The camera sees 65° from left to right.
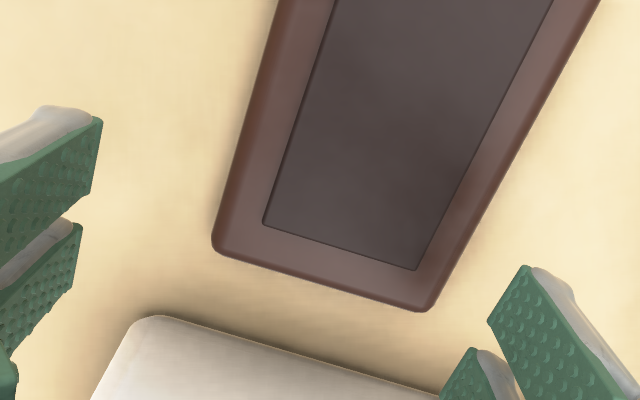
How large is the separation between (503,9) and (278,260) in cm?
10.2

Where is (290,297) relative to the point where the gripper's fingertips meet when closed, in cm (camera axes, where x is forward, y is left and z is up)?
(5.9, 0.4, -1.7)

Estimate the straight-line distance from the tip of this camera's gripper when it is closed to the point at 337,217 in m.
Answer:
0.032

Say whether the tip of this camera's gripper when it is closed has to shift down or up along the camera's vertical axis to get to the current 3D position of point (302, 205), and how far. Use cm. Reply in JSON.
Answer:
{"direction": "up", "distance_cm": 1.9}

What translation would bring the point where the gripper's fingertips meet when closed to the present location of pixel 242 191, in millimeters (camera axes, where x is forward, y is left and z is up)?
(26, 18, 23)

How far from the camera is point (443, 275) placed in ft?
0.568

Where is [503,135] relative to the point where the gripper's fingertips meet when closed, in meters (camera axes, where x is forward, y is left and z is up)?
(0.016, -0.063, 0.040)

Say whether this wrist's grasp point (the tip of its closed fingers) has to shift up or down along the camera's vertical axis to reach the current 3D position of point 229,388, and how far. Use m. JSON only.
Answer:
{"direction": "down", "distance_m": 0.045}

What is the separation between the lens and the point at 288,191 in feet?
0.513

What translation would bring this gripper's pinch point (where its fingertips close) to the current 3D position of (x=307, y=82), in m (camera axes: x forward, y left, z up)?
(0.009, -0.004, 0.054)

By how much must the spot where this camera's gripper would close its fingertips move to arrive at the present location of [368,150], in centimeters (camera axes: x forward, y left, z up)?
(1.6, -2.2, 3.5)

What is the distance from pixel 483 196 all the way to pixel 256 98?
3.06 inches

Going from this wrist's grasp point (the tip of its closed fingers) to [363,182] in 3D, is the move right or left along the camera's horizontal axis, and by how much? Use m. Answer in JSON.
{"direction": "right", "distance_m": 0.021}

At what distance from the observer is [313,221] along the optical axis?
161 millimetres

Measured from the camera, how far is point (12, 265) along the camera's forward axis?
0.351 feet

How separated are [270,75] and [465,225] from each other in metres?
0.079

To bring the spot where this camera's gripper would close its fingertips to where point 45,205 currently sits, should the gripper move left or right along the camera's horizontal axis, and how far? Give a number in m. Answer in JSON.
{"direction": "left", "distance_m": 0.049}

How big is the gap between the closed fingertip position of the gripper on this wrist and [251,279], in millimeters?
60

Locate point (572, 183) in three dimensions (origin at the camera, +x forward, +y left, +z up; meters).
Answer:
(0.171, -0.086, 0.006)

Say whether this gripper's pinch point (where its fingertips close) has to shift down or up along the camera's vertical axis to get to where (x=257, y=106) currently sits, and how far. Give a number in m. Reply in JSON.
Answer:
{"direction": "up", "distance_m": 0.048}
